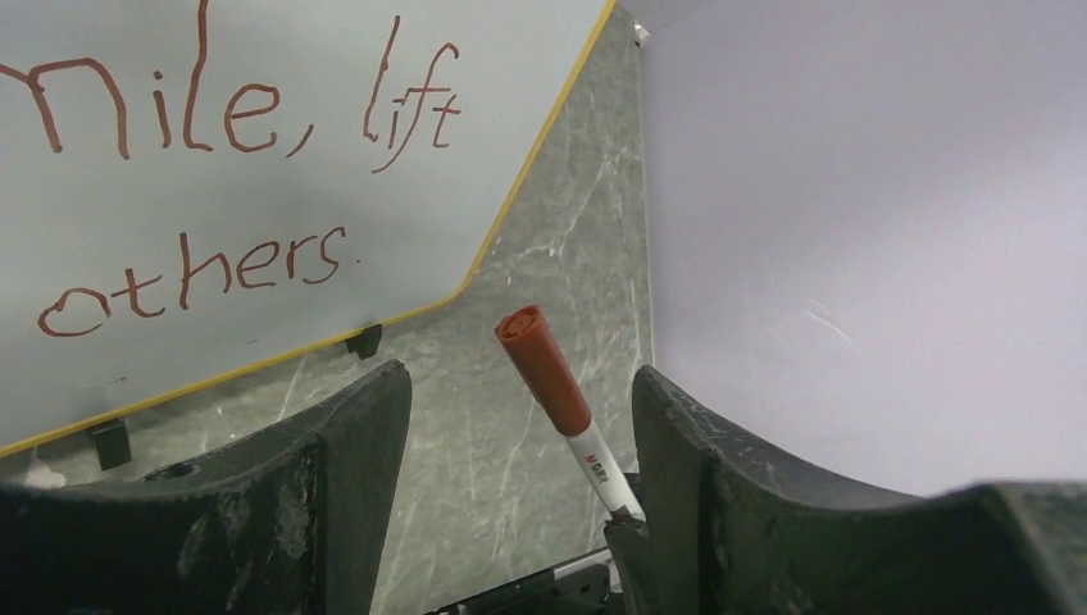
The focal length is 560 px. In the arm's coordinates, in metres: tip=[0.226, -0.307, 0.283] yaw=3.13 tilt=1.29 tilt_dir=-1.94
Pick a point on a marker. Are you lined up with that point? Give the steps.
Marker: at (546, 373)
Spot straight below the gripper: (519, 375)
Gap right in the image ≈ -0.007 m (as if seen from straight overhead; perspective puts the point's pixel right of the landing spot)
Gap up in the image ≈ -0.001 m
Image right, in the arm's axes = (cos(yaw), sin(yaw)) = (cos(3.13), sin(3.13)) = (-1.000, 0.012)
Image up, in the arm's axes = (-sin(yaw), cos(yaw)) = (-0.012, -1.000)
Move = gap right × image right + gap up × image up = -0.007 × (-1.000, 0.012) + (-0.001) × (-0.012, -1.000) = (0.007, 0.001) m
Goal = tip + move = (0.226, -0.307) + (0.007, 0.001) = (0.233, -0.306) m
Length of the move = √(0.007² + 0.001²) = 0.007 m
Lined up (within 0.02 m)? 0.007 < 0.02, so yes
